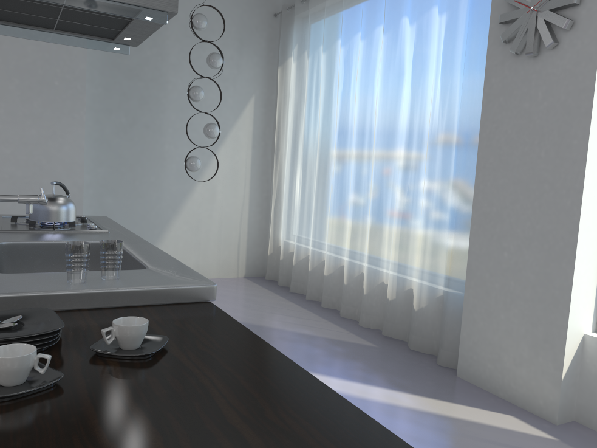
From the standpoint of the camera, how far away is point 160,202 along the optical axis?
5867 mm

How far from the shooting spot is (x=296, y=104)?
5755 millimetres

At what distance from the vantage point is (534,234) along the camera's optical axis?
3.06 metres

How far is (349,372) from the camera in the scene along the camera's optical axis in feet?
11.5

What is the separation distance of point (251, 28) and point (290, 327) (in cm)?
353

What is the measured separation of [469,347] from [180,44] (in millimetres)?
4280

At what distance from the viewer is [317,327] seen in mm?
4504

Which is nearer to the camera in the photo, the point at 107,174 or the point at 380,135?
the point at 380,135

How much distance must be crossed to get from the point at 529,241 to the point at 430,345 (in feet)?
4.03

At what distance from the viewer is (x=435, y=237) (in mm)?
3883

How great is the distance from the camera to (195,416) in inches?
36.2

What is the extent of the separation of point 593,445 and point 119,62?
5.15 m

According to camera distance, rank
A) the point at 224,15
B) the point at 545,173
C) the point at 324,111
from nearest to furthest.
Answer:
the point at 545,173 < the point at 324,111 < the point at 224,15

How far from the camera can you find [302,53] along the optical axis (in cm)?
569

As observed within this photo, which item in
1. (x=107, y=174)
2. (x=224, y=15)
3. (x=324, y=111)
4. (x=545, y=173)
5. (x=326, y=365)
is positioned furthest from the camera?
(x=224, y=15)

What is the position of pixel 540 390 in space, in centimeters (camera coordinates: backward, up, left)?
(-302, -94, -136)

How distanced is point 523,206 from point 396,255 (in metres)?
1.26

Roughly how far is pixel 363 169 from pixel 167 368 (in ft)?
12.3

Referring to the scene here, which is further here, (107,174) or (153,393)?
(107,174)

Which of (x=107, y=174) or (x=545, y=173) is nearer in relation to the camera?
(x=545, y=173)

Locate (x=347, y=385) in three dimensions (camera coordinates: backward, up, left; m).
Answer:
(-3.31, -0.99, -0.30)

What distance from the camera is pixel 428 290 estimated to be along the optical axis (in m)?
3.93

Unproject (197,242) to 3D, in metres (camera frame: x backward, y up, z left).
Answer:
(-6.12, -0.21, 1.15)
